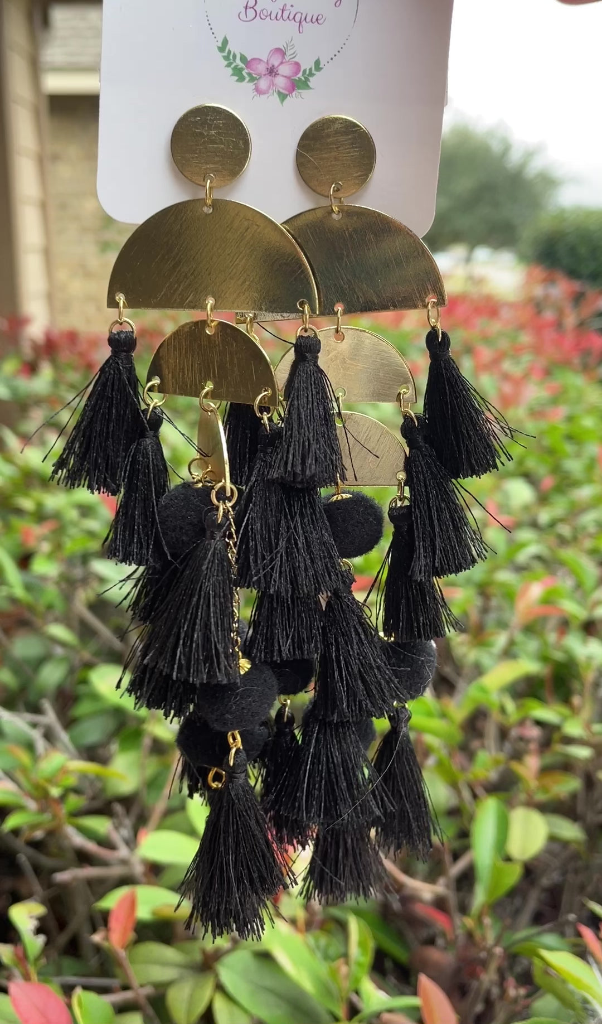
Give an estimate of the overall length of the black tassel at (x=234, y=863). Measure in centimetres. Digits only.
3.5
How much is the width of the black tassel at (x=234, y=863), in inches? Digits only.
0.7
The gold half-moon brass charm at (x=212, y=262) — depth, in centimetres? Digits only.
21.0
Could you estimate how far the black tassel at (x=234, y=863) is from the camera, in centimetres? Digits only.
20.7
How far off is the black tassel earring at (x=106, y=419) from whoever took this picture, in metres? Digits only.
0.213
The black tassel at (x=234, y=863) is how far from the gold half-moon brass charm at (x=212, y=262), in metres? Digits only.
0.115
